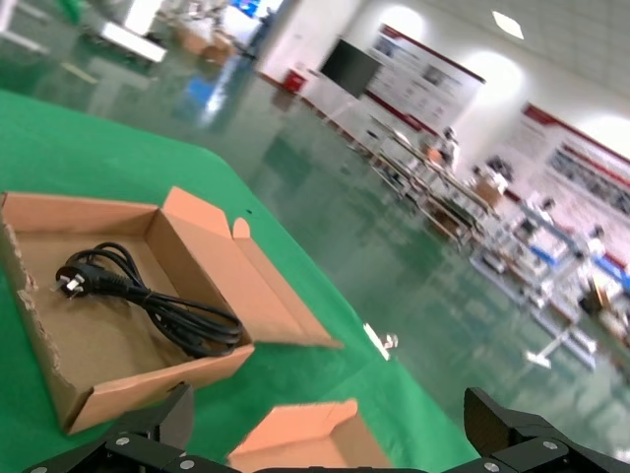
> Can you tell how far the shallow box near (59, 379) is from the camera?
11.3 in
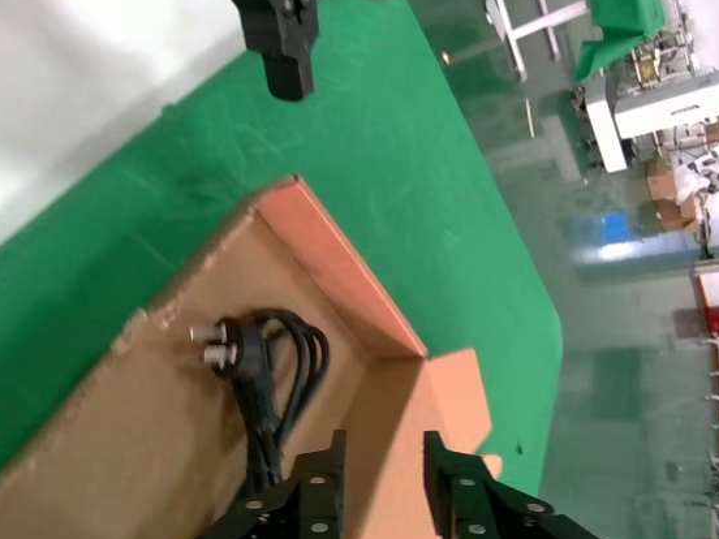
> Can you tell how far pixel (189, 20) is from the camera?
14.1 in
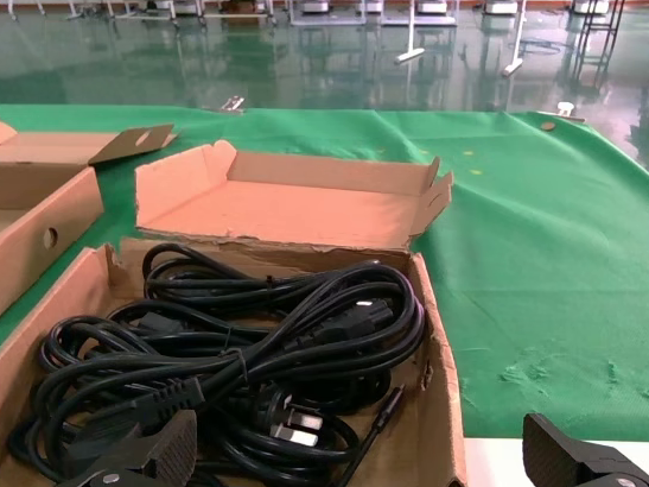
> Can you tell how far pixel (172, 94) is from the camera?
119.4 in
